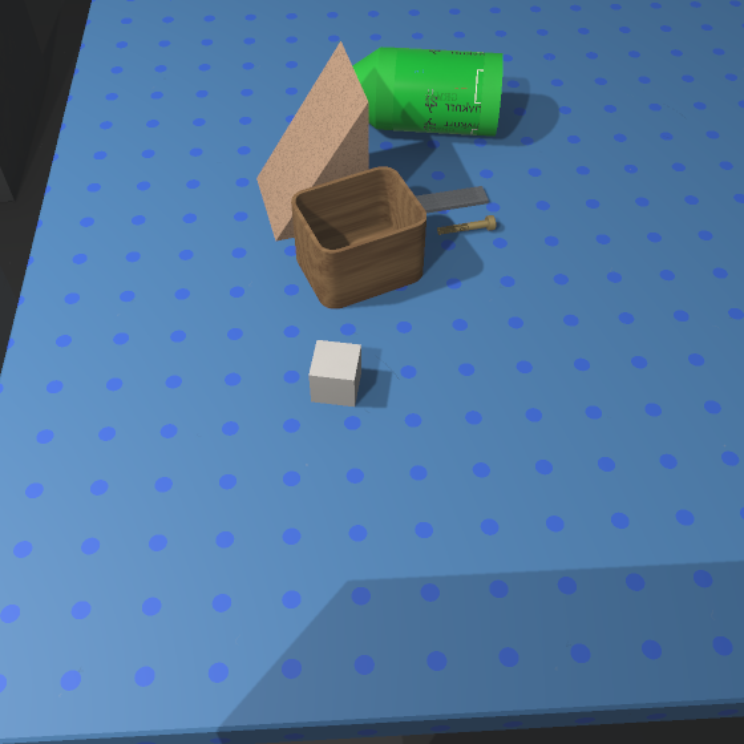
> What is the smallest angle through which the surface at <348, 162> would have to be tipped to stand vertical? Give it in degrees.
0 deg
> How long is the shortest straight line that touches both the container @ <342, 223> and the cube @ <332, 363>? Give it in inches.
2.0 inches
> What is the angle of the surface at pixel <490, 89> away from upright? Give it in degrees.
43 deg
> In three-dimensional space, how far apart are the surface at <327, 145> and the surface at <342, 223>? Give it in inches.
2.4 inches
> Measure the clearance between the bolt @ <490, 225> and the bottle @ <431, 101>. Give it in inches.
3.4 inches
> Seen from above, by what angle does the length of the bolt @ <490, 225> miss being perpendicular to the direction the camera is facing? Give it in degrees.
13 deg
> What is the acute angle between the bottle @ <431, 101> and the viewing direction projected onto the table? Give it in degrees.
85 deg
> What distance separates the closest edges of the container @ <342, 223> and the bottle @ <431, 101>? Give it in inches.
3.6 inches
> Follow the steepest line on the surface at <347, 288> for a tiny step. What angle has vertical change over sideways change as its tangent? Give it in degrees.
90 deg
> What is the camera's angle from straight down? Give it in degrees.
37 deg
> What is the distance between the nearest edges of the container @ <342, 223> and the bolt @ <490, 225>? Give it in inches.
1.0 inches
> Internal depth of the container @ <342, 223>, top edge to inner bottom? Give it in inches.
2.1 inches
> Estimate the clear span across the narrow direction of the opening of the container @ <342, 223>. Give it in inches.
2.4 inches
